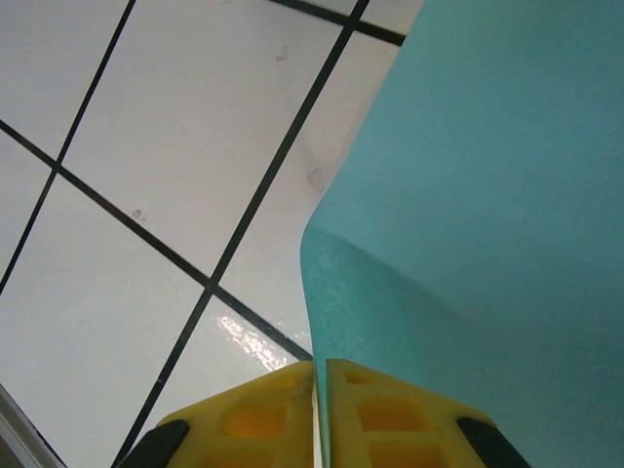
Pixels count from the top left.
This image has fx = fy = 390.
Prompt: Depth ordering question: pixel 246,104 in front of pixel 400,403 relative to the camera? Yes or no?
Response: no

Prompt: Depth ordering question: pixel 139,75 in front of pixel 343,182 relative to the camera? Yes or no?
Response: no

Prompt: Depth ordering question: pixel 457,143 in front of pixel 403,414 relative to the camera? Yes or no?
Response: no

